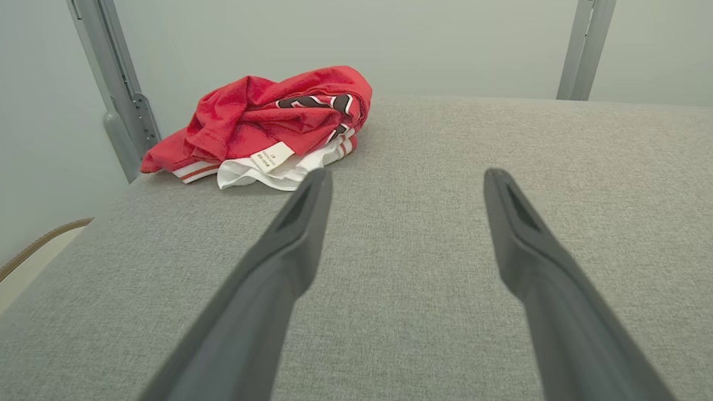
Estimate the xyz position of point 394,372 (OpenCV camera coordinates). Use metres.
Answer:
(0.022, 0.099, 0.228)

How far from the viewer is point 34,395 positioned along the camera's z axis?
239mm

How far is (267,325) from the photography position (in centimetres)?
7.2

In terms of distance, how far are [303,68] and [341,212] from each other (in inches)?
24.28

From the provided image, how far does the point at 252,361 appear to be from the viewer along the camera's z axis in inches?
2.64

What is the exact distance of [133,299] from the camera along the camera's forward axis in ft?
0.91

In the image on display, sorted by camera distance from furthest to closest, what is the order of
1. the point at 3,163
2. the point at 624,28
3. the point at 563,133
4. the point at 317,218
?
the point at 624,28
the point at 3,163
the point at 563,133
the point at 317,218

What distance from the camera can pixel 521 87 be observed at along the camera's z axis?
2.633 ft

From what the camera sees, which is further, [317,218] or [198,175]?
[198,175]

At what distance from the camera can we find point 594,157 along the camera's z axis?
362 mm

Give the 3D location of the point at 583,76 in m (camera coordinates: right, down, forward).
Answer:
(0.503, -0.274, 0.769)

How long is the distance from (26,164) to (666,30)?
1200 mm

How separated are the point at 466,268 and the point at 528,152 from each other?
0.17 meters

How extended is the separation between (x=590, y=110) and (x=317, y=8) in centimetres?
57.0

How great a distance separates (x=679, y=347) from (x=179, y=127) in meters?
1.04

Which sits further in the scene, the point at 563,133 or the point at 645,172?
the point at 563,133

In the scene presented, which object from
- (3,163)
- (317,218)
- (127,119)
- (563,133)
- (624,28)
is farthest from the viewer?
(127,119)

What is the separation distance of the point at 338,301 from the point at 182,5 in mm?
805

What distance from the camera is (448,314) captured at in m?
0.25

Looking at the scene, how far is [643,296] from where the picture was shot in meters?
0.24

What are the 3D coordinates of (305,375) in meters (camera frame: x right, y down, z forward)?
(-0.028, 0.100, 0.231)

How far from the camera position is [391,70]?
0.82 m

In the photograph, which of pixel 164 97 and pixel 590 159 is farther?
pixel 164 97
